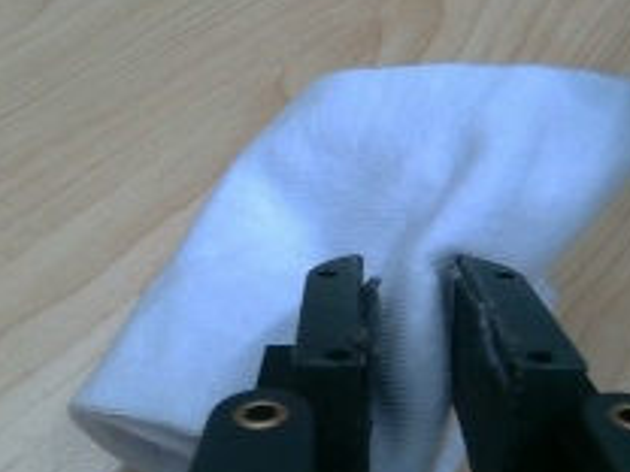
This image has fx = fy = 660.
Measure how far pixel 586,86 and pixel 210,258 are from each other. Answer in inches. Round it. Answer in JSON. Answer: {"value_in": 3}
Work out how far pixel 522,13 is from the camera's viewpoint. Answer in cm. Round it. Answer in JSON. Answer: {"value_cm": 25}
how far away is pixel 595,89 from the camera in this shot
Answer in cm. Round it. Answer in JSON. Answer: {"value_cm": 12}
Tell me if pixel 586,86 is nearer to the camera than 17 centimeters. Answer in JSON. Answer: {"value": true}
